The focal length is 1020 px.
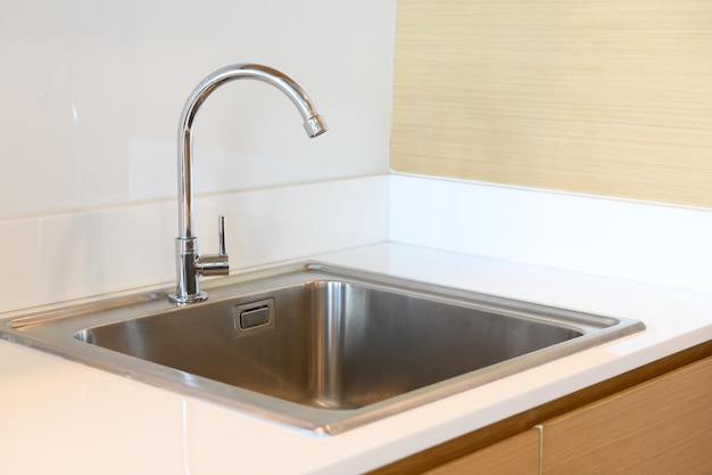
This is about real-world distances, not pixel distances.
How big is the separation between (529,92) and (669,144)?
0.28 meters

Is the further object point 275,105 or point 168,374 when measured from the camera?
point 275,105

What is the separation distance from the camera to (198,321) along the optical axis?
4.96 feet

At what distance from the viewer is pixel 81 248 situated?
1.50 metres

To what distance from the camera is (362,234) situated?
197 cm

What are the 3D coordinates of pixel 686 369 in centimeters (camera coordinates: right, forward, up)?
(46, 141, -18)

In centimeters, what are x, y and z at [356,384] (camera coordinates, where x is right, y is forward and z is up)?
(0, 167, -24)

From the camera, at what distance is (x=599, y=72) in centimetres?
170

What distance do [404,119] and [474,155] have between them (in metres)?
0.19

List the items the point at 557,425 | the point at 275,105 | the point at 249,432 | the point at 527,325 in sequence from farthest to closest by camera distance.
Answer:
the point at 275,105, the point at 527,325, the point at 557,425, the point at 249,432

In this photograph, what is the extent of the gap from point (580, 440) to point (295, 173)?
2.58 ft

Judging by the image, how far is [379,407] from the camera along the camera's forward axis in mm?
1057

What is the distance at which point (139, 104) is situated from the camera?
1555 millimetres

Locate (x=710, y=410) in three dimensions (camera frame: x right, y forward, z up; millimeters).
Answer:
(512, 1476, -250)

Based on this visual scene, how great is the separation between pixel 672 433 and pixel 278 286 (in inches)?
25.1

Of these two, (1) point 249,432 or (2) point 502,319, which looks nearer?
(1) point 249,432

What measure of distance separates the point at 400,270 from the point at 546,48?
0.46 meters

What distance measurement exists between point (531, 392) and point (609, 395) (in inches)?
7.6

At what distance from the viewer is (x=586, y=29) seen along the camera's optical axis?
1.71 meters

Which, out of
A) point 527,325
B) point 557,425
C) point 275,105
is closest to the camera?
point 557,425

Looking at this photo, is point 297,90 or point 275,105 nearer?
point 297,90

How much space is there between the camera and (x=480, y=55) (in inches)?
73.4

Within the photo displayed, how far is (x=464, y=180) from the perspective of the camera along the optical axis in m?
1.90
